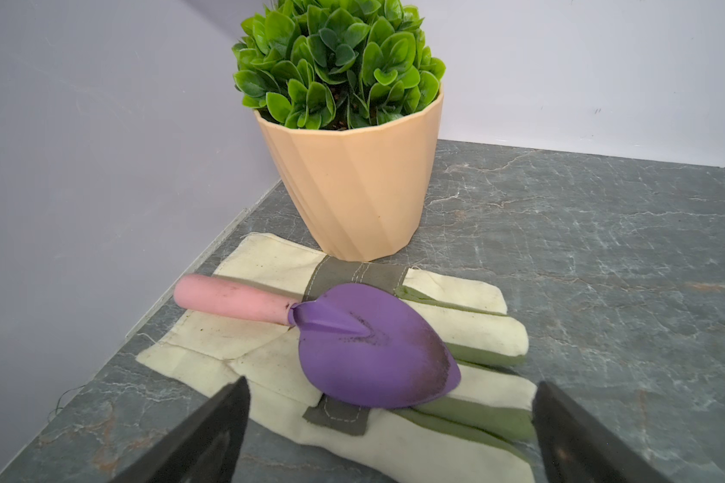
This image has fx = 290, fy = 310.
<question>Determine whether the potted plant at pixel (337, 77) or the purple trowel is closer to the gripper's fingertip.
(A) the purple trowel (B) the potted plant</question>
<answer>(A) the purple trowel</answer>
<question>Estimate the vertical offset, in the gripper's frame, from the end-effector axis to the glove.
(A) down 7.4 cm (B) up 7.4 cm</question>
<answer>(A) down 7.4 cm</answer>
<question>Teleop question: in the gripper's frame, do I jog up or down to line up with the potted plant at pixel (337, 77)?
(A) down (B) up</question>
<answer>(B) up</answer>
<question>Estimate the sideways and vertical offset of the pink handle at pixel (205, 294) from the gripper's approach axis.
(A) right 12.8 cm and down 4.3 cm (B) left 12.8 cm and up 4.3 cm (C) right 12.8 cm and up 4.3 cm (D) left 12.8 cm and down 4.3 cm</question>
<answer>(D) left 12.8 cm and down 4.3 cm</answer>
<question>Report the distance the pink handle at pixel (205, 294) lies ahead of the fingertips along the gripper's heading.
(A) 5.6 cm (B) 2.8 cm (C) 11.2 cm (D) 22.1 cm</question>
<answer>(C) 11.2 cm</answer>
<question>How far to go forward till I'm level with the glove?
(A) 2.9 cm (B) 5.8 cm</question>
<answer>(A) 2.9 cm</answer>
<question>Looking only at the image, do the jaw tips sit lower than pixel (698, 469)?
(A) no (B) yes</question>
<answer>(A) no</answer>
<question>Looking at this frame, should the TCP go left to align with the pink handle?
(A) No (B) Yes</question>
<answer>(B) Yes</answer>
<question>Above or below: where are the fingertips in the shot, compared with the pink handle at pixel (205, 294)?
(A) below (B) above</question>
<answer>(A) below</answer>
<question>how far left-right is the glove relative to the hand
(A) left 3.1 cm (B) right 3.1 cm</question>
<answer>(B) right 3.1 cm</answer>
